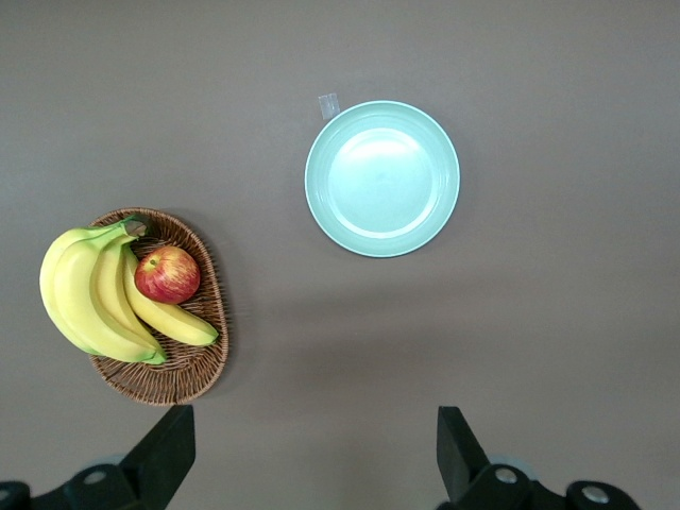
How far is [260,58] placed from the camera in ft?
1.752

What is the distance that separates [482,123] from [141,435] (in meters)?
0.665

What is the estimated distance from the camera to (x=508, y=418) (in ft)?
1.940

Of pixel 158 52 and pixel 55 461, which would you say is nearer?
pixel 158 52

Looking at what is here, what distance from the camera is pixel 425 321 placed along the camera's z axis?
57.6 centimetres

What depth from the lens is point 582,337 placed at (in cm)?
57.0

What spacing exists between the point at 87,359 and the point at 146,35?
46.4cm

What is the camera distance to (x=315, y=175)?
0.534 meters

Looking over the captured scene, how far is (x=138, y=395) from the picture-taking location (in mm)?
578

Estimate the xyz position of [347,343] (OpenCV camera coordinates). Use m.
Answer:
(0.007, 0.119, 0.586)

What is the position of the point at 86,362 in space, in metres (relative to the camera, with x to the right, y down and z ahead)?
(-0.382, 0.154, 0.607)

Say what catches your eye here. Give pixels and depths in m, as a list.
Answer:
- brown wicker basket (186,376): 0.584 m

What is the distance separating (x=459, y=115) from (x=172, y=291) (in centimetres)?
43.3

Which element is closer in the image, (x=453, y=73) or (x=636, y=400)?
(x=453, y=73)

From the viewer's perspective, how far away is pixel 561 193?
543 mm

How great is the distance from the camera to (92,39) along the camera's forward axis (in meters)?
0.539

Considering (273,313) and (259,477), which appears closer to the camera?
(273,313)

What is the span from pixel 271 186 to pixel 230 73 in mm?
155
